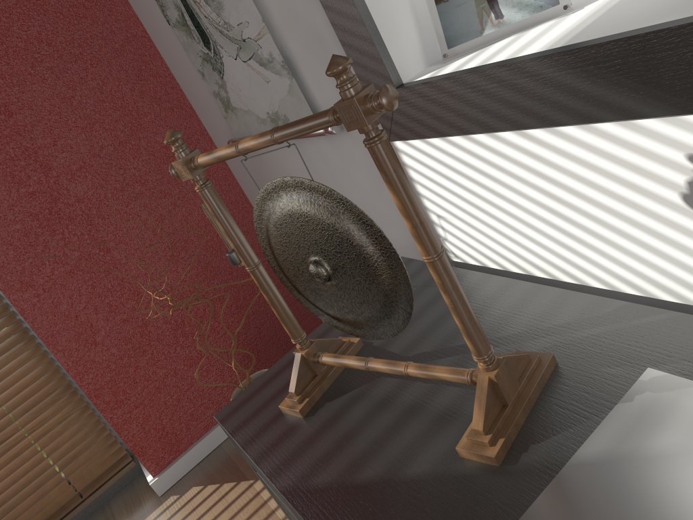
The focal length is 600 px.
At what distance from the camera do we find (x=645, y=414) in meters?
0.68

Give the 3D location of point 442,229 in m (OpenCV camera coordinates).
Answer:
(0.20, -0.06, 1.26)

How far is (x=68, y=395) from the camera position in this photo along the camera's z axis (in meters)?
2.15

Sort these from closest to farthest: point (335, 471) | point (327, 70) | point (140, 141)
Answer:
point (327, 70)
point (335, 471)
point (140, 141)

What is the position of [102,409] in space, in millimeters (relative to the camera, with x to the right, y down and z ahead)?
(-825, 505, 2029)

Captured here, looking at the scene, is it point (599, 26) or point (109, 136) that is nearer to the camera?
point (599, 26)

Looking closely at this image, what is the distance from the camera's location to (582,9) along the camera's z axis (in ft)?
2.79

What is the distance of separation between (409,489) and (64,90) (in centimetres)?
167

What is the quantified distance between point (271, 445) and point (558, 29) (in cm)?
77

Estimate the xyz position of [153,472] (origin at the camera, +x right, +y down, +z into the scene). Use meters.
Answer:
(-0.69, 0.76, 2.14)

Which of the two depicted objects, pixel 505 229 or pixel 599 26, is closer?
pixel 599 26

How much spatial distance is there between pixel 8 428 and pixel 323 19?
5.87 feet

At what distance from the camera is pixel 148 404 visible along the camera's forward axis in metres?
2.10

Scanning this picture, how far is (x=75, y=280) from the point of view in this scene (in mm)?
1943

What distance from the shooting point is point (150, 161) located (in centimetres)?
201

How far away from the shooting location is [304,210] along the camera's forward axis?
0.79 metres

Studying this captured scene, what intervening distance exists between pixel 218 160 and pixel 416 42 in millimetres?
438

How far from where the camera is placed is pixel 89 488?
221 cm

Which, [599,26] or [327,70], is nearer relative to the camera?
[327,70]

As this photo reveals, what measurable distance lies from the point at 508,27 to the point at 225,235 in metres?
0.55

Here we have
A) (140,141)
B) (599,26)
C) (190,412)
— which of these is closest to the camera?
(599,26)

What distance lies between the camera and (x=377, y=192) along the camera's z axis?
1.38 metres

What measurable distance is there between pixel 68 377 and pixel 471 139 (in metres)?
1.79
